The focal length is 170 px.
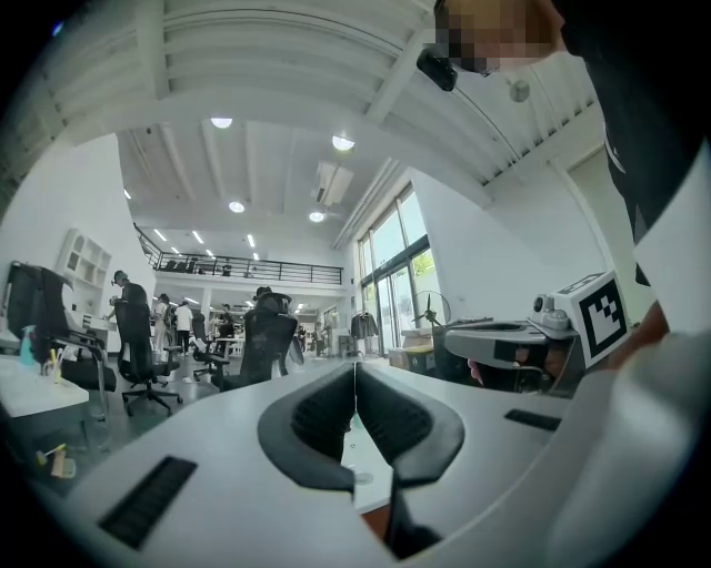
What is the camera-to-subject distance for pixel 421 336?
3410mm

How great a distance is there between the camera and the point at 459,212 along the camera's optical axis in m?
2.914

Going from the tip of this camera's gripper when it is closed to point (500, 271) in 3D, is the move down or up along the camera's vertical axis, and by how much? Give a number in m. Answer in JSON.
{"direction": "up", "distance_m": 0.226}

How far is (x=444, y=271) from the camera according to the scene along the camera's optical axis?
3.246 m

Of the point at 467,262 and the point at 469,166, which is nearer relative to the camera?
the point at 469,166

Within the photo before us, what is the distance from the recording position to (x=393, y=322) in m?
5.290

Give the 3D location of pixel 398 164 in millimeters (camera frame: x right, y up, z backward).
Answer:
(1131, 3166, -3955)

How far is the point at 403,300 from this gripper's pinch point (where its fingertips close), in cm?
506.6

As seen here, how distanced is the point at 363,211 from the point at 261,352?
18.290 feet

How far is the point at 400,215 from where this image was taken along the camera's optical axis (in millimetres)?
4932

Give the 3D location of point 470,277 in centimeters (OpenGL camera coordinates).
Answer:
(207.0, 7.3, -273.1)

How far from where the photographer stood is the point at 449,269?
3.159 meters

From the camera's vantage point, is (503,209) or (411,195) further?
(411,195)

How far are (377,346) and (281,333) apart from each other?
5263 mm

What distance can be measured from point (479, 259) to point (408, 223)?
261.9 centimetres

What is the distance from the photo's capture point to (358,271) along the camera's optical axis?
6953 millimetres

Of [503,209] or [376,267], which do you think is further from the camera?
[376,267]

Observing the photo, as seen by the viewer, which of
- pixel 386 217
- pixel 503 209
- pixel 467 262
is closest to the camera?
pixel 503 209

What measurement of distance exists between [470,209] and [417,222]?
5.909ft

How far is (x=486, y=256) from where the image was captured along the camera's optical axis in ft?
8.090

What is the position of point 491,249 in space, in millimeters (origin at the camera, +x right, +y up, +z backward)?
(2271, 554, -2374)

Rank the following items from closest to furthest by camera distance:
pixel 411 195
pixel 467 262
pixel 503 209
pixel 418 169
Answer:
pixel 418 169, pixel 503 209, pixel 467 262, pixel 411 195

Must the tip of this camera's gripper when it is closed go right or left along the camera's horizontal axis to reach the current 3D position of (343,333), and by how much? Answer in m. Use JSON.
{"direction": "left", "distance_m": 0.507}

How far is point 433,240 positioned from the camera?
11.546 ft

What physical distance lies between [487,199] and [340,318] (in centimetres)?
647.4

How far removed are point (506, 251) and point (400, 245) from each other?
3115 millimetres

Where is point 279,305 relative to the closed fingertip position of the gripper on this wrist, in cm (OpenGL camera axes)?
(-65.6, -14.7, -123.9)
